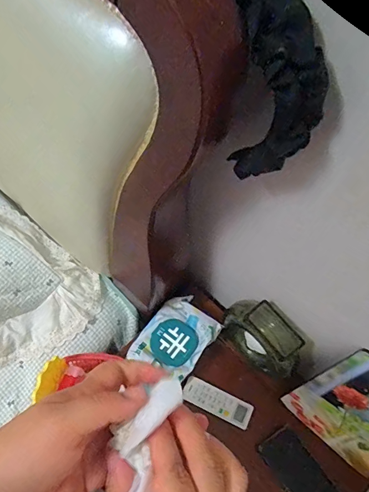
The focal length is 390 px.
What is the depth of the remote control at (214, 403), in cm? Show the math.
Edge pixels: (184, 386), (250, 419)
Real size across the line of sight ≈ 14.5 cm
Apparent size = sqrt((250 - 184)^2 + (419 - 386)^2) = 74 px
Depth = focal length * real size / apparent size = 390 * 14.5 / 74 = 76.4 cm
